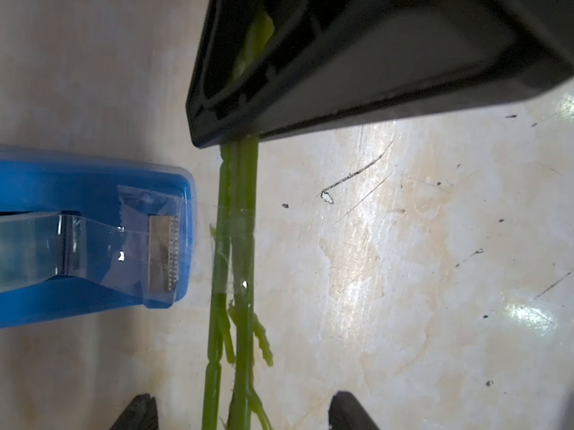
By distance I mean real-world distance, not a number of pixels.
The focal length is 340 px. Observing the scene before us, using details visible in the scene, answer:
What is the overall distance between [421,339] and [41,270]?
0.612 ft

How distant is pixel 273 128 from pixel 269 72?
18mm

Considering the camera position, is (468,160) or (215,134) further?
(468,160)

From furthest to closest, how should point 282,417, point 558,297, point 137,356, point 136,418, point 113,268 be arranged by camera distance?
point 558,297
point 282,417
point 137,356
point 113,268
point 136,418

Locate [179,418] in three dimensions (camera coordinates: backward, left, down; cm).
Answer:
(-16.8, 5.5, 9.7)

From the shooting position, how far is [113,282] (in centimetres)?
11.5

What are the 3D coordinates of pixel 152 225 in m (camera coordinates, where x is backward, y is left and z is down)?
(-0.113, 0.046, 0.003)

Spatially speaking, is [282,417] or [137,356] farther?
[282,417]

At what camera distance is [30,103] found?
130mm

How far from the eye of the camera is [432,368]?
20.5cm

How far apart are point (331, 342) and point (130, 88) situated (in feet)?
0.497

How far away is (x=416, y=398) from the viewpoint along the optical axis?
206mm

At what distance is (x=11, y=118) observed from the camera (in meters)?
0.128

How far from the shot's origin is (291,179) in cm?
16.6

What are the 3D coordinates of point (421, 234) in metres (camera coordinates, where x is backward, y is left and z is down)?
(-0.190, -0.068, 0.010)

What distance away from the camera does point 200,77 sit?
0.093 meters

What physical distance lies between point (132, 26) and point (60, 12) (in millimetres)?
28

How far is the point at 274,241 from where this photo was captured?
16.8 centimetres

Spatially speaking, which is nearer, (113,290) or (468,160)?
(113,290)

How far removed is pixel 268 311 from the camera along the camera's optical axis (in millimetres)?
173

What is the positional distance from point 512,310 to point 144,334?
20.1 centimetres

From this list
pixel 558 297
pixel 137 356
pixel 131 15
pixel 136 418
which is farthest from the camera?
pixel 558 297

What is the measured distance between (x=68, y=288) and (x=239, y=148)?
0.256 feet
